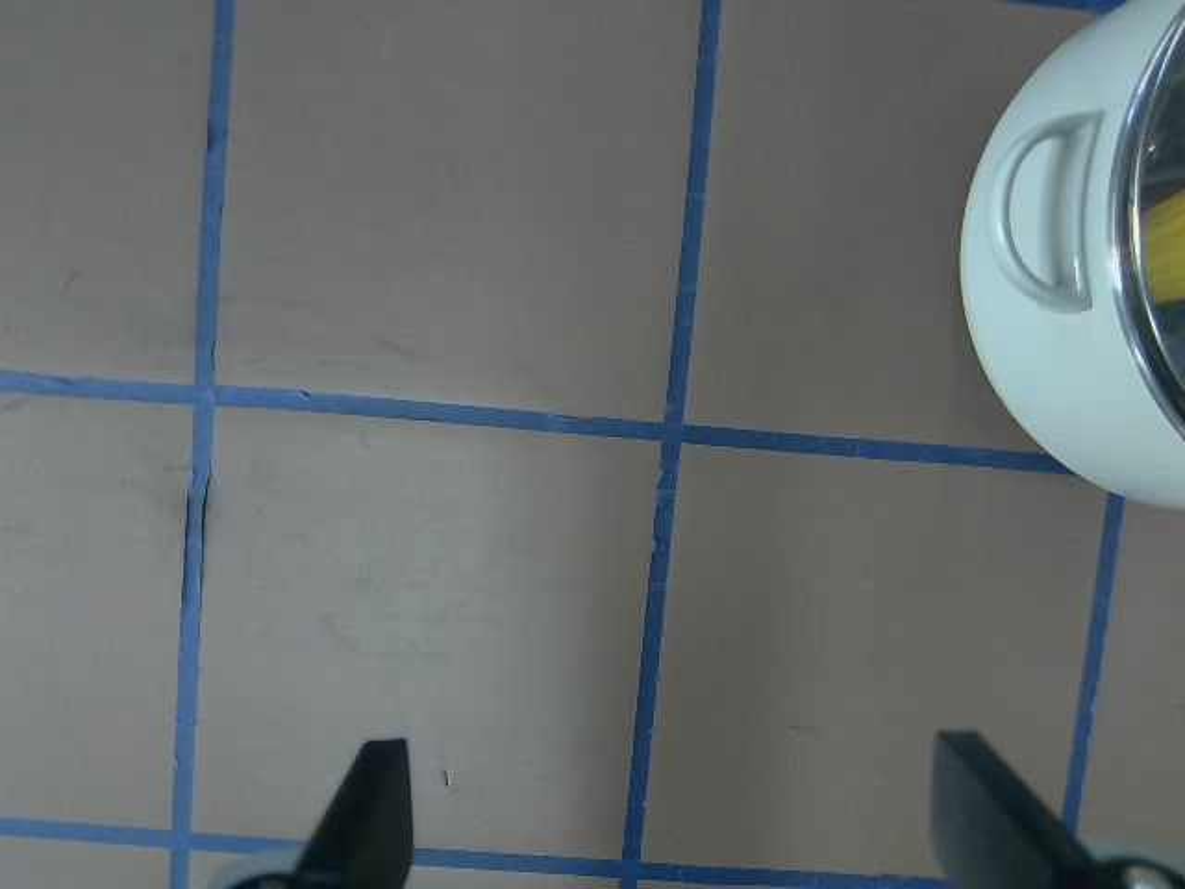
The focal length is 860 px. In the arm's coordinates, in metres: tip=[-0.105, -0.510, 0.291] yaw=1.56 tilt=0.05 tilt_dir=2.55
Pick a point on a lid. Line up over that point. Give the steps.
Lid: pixel (1158, 323)
Going straight down, the gripper lands at: (607, 521)
Error right in the picture ≈ 0.195 m
Error up in the picture ≈ 0.092 m
Picture right, in the arm's axes = (cos(yaw), sin(yaw)) = (cos(1.56), sin(1.56)) = (0.011, 1.000)
Picture up, in the arm's axes = (-sin(yaw), cos(yaw)) = (-1.000, 0.011)
Move = error right × picture right + error up × picture up = 0.195 × (0.011, 1.000) + 0.092 × (-1.000, 0.011) = (-0.090, 0.196) m
New position = tip + move = (-0.105, -0.510) + (-0.090, 0.196) = (-0.195, -0.314) m
Distance to move = √((-0.090)² + 0.196²) = 0.216 m
Lined up before moving (within 0.02 m)? 0.216 ≥ 0.02, so no
